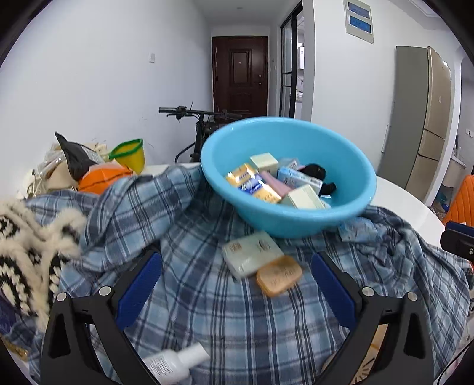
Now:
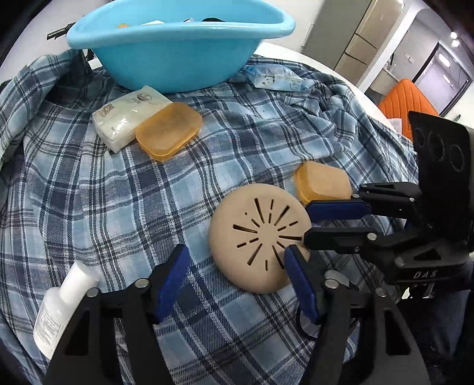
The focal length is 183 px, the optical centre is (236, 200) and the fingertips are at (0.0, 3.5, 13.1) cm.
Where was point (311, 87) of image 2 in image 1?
[383, 235]
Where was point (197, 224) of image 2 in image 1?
[286, 342]
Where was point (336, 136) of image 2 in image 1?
[394, 279]
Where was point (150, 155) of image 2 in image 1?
[263, 291]
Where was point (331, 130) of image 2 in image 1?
[391, 277]
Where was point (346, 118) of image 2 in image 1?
[405, 263]
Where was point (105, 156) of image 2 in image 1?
[229, 280]
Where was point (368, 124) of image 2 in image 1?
[423, 263]
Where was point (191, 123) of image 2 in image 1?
[294, 276]
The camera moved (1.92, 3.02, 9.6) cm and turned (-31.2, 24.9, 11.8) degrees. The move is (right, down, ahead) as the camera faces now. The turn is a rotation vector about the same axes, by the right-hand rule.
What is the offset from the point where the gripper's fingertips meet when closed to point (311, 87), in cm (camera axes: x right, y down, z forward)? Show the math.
Match in image 1: (383, 235)
Lens distortion: too large to triangulate
Depth ≈ 21.8 cm
Right of the camera ≈ 11.2 cm
Down from the camera ≈ -16.9 cm
From the fingertips = (right, down, depth) − fingertips = (11.2, -16.9, 21.8) − (0.0, 3.5, 13.1) = (11.2, -20.4, 8.7) cm
Between the fingers? no
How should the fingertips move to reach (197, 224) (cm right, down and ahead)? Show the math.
Match in image 1: (286, 342)
Lens distortion: too large to triangulate
Depth ≈ 13.2 cm
Right of the camera = (x − centre x) × depth / focal length = (197 − 236) × 13.2 / 183 = -2.8 cm
Down from the camera = (y − centre y) × depth / focal length = (224 − 200) × 13.2 / 183 = 1.7 cm
From the fingertips = (right, down, depth) − fingertips = (-2.8, 1.7, 13.2) − (0.0, 3.5, 13.1) = (-2.8, -1.8, 0.1) cm
Between the fingers? maybe
